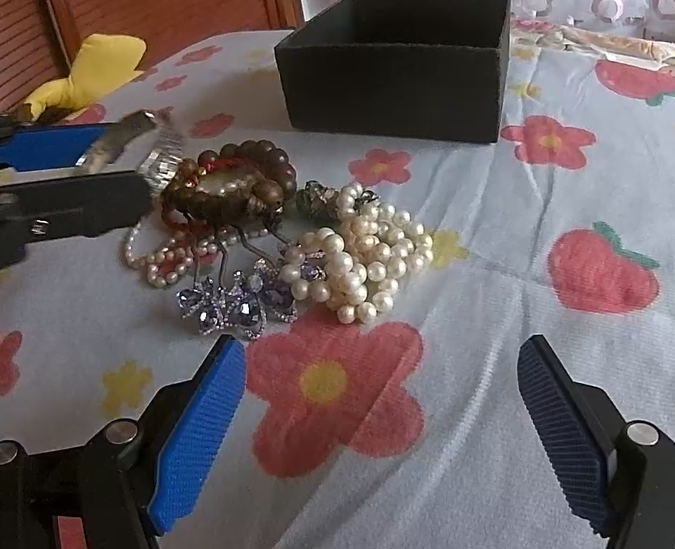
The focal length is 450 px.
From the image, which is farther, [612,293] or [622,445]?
[612,293]

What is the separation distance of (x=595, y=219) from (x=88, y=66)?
73.3 centimetres

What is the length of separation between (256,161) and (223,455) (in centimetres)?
15.7

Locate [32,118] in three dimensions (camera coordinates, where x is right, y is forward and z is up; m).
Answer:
(-0.491, 0.552, 0.226)

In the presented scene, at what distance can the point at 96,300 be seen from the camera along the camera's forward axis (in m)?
0.196

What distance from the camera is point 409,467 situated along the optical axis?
12.4 centimetres

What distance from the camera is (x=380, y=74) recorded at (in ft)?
0.716

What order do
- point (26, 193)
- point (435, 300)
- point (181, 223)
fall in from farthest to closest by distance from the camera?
point (181, 223) → point (435, 300) → point (26, 193)

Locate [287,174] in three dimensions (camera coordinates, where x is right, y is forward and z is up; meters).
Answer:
(-0.024, 0.210, 0.047)

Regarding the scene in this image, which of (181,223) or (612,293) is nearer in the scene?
(612,293)

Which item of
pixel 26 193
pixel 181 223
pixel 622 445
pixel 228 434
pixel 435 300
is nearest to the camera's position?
pixel 622 445

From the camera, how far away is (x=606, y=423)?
0.073m

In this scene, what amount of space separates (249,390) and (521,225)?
13.1cm

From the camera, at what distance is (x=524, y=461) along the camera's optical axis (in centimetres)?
11.7

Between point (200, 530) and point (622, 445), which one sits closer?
point (622, 445)

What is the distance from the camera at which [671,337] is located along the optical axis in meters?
0.130

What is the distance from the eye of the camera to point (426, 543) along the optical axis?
10.7cm

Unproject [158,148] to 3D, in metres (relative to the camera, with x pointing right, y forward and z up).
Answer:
(-0.062, 0.139, 0.041)

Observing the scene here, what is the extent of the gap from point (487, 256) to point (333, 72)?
132 millimetres

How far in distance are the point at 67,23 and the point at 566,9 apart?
1.906m

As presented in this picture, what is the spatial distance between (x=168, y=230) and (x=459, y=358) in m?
0.159

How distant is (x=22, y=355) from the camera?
17.9 centimetres

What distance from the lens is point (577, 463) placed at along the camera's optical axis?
7.2cm
